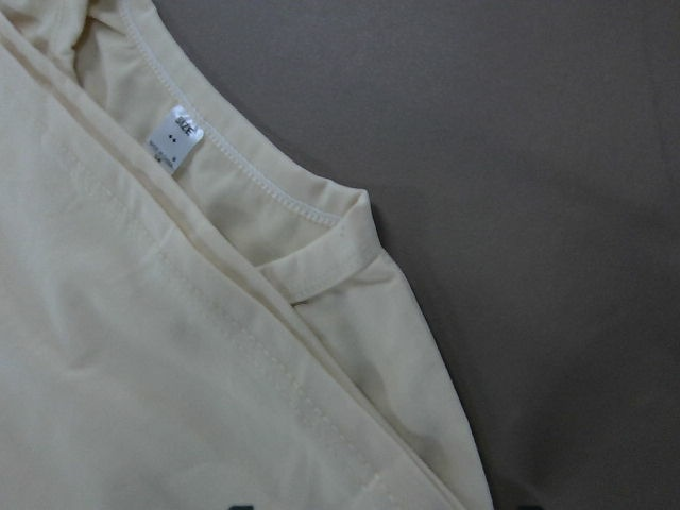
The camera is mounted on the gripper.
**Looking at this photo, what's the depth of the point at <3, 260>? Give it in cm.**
22.6 cm

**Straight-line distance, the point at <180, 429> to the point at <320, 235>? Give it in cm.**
9.6 cm

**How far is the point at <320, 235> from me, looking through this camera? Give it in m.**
0.178 m

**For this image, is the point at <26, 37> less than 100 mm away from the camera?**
Nope

